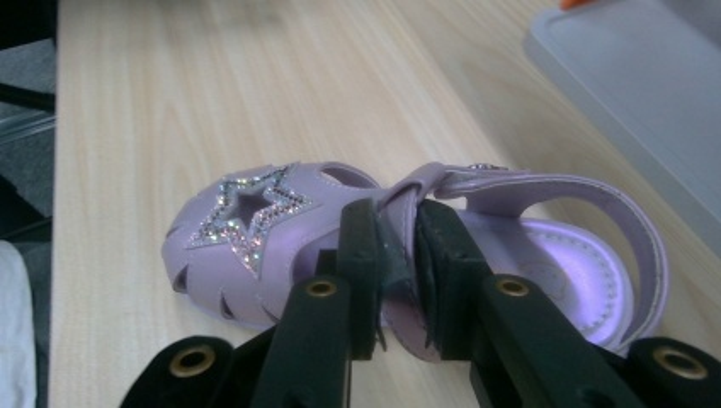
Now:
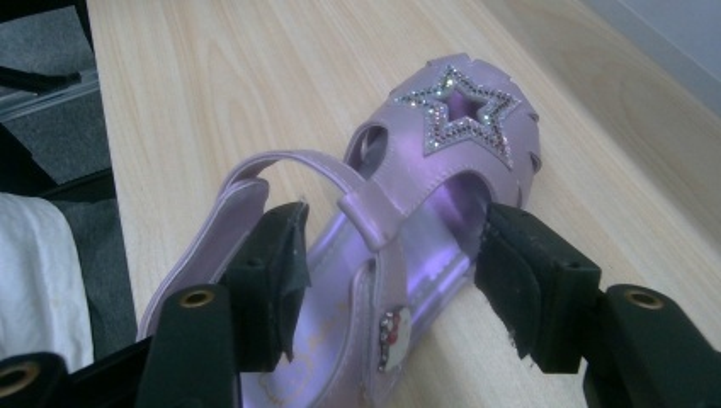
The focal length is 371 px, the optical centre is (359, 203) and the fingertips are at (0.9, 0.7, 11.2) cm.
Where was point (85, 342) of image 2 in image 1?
[29, 389]
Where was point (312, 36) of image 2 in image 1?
[266, 102]
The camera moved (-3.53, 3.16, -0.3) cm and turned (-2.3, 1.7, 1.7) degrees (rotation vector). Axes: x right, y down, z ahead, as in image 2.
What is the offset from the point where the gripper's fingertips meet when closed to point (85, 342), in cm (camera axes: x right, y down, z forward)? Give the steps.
In image 1: (29, 389)
Lens distortion: small
Without the rotation = (29, 389) rotated by (2.3, -1.7, -1.7) degrees = (21, 385)
Parallax in x = 21 − 85 = -64 px
Pixels from centre = 21 − 359 = -338 px
Depth = (focal length × move right − pixels from centre × move ahead) ÷ parallax = (371 × (-3.53) − (-338) × (-0.3)) ÷ (-64) = (-1309.63 − 101.4) ÷ (-64) = -1411.03 ÷ (-64) = 22.0 cm
Right of the camera ≈ -16.4 cm
Down from the camera ≈ 8.3 cm
From the fingertips = (right, down, depth) − fingertips = (-16.4, 8.3, 22.0) − (0.9, 0.7, 11.2) = (-17.3, 7.6, 10.8) cm
Between the fingers? no
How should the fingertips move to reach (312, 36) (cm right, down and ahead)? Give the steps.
In image 1: (266, 102)
Lens distortion: small
Without the rotation = (266, 102) rotated by (2.3, -1.7, -1.7) degrees = (250, 88)
Parallax in x = 250 − 312 = -62 px
Pixels from centre = 250 − 359 = -109 px
Depth = (focal length × move right − pixels from centre × move ahead) ÷ parallax = (371 × (-3.53) − (-109) × (-0.3)) ÷ (-62) = (-1309.63 − 32.7) ÷ (-62) = -1342.33 ÷ (-62) = 21.7 cm
Right of the camera = (x − centre x) × depth ÷ focal length = (312 − 359) × 21.7 ÷ 371 = -2.7 cm
Down from the camera = (y − centre y) × depth ÷ focal length = (36 − 203) × 21.7 ÷ 371 = -9.8 cm
From the fingertips = (right, down, depth) − fingertips = (-2.7, -9.8, 21.7) − (0.9, 0.7, 11.2) = (-3.6, -10.5, 10.5) cm
Between the fingers? no
